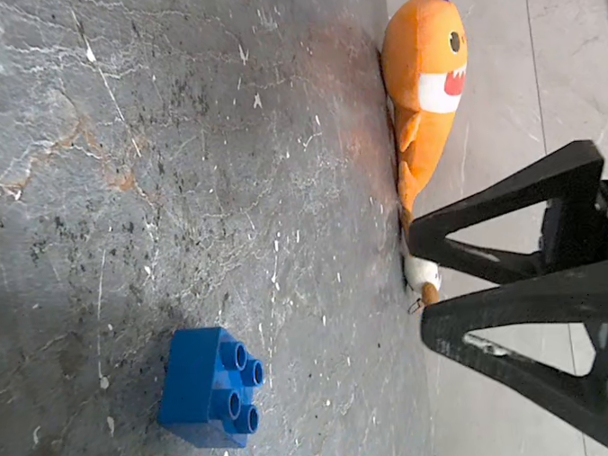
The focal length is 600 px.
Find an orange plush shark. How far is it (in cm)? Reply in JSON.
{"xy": [427, 32], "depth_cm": 64.1}
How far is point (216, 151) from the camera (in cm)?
26.5
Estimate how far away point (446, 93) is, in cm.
67.1
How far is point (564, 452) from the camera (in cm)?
75.2
